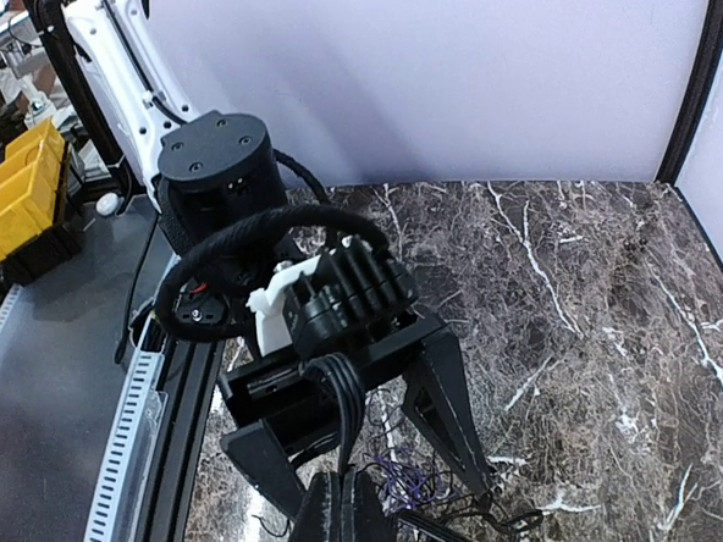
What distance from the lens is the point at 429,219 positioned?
1.925ft

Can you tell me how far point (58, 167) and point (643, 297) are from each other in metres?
1.021

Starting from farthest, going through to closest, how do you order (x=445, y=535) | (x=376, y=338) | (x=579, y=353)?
(x=579, y=353), (x=445, y=535), (x=376, y=338)

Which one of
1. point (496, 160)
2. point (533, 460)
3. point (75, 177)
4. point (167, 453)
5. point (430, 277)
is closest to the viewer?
point (533, 460)

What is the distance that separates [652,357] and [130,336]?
66.4cm

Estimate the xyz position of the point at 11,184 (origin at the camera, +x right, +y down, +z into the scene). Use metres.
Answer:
(-0.620, -0.158, 0.552)

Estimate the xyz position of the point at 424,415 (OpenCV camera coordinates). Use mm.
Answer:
(34, 78, 215)

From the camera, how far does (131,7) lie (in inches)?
9.68

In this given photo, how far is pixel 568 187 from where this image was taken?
603 millimetres

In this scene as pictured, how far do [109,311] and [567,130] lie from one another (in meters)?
0.763

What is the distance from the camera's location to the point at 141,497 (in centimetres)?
36.0

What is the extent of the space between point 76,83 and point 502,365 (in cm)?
75.2

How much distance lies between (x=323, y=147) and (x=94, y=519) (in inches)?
24.27

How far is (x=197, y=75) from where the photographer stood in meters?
0.554

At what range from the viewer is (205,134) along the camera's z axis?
20.3 cm

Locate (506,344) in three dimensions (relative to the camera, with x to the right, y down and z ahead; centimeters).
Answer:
(16.3, 8.2, 44.7)

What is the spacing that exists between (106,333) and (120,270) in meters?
0.121

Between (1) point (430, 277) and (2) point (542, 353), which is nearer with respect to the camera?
(2) point (542, 353)

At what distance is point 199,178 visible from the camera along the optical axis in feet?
0.576

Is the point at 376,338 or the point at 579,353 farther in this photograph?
the point at 579,353

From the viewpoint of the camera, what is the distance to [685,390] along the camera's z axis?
373mm

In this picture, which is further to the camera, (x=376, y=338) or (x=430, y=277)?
(x=430, y=277)

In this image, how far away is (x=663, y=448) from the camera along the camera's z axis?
339 millimetres
